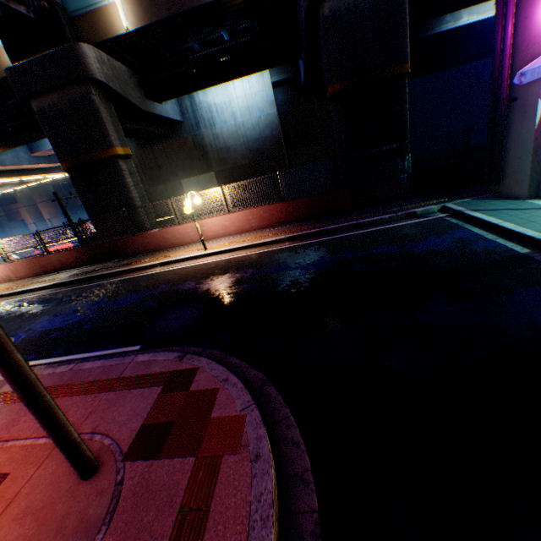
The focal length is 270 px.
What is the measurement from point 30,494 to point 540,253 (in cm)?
933

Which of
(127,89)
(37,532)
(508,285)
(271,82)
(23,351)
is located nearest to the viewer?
(37,532)

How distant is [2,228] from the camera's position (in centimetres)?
5016

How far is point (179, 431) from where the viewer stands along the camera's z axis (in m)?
3.46

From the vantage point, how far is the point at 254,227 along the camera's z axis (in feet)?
41.2

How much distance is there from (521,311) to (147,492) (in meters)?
5.74

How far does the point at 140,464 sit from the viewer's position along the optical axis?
317 cm

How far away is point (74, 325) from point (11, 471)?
16.7 ft

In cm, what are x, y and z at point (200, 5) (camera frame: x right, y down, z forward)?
(-293, -1112, 1135)

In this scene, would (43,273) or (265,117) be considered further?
(265,117)

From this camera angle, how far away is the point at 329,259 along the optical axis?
8.02 metres

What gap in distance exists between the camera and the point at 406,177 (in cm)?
1126

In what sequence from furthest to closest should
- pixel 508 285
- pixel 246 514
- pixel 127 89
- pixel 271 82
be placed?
pixel 271 82 → pixel 127 89 → pixel 508 285 → pixel 246 514

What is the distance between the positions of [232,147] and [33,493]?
2221 centimetres

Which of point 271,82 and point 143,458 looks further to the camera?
point 271,82

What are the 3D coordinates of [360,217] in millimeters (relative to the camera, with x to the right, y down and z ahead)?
(3536, -2075, 10625)

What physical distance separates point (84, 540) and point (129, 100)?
17387mm

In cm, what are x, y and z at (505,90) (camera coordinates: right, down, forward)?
(678, -519, 782)

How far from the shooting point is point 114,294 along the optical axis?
31.7ft

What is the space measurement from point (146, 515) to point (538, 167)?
38.0 feet

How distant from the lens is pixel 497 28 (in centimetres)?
761

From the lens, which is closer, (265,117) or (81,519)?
(81,519)

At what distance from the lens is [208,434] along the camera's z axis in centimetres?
332
